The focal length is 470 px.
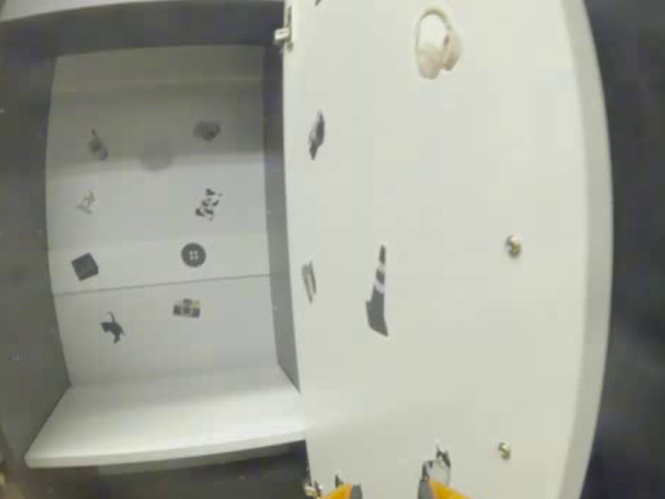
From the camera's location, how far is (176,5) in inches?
19.39

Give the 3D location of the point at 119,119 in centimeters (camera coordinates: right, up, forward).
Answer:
(-34.1, 24.4, 67.1)

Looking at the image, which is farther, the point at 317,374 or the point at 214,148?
the point at 214,148

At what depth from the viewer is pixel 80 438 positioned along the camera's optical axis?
437 mm

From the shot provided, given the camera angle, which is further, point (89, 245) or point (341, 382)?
point (89, 245)

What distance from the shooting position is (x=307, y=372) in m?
0.442

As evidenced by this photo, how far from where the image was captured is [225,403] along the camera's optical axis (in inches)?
21.55

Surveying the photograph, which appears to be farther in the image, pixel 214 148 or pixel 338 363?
pixel 214 148

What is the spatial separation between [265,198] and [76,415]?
455 mm

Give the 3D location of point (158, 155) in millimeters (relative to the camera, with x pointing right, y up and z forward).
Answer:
(-274, 174, 692)

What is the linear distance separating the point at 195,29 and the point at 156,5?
129 mm

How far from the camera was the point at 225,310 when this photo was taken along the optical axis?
71.6 cm

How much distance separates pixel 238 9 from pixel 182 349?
56.8cm

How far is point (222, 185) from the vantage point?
720mm

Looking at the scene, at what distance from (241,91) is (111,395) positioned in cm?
56.5

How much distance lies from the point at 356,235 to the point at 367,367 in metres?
0.103

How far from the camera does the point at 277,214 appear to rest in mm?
669

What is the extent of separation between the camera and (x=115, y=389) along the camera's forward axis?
596 millimetres

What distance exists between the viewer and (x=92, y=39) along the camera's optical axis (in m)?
0.576

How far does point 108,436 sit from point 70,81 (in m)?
0.614

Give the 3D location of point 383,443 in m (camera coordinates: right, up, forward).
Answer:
(0.032, -0.150, 0.291)
